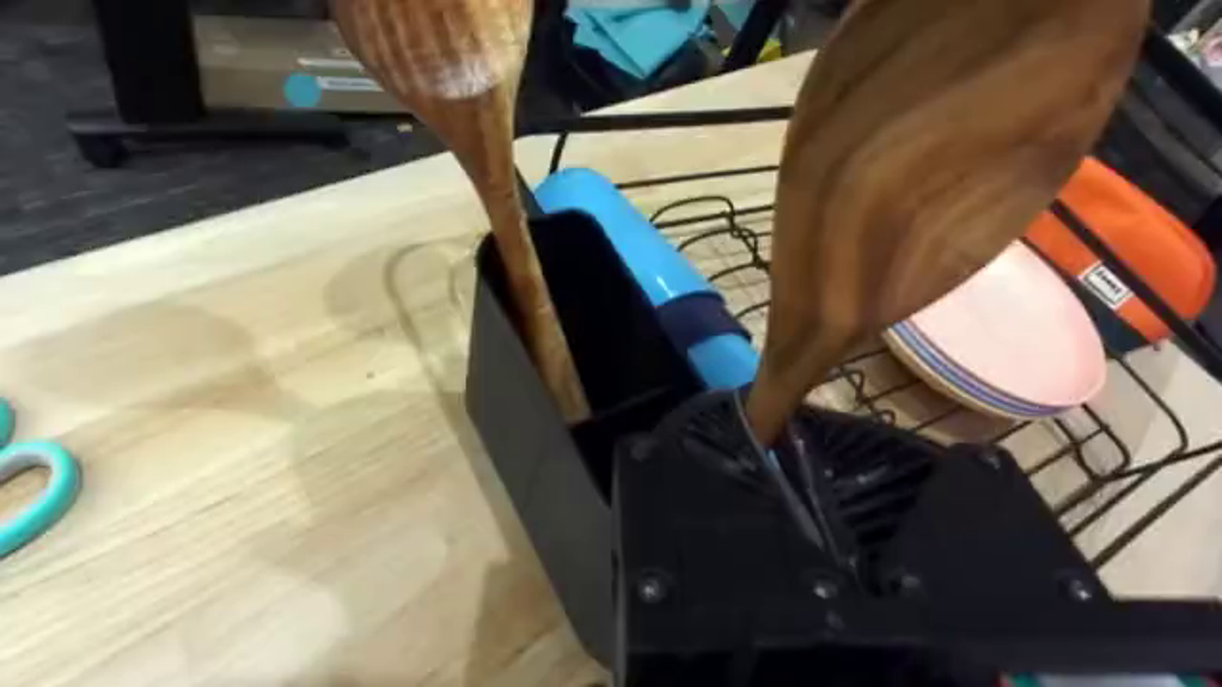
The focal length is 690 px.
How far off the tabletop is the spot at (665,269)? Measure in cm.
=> 8.9 cm.
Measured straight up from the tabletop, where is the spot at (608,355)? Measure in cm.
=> 8.8 cm.
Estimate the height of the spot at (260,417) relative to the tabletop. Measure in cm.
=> 0.0 cm.
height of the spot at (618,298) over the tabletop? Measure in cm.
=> 11.3 cm.
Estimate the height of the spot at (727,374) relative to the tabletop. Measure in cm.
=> 9.2 cm.
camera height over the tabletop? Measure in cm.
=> 30.0 cm.
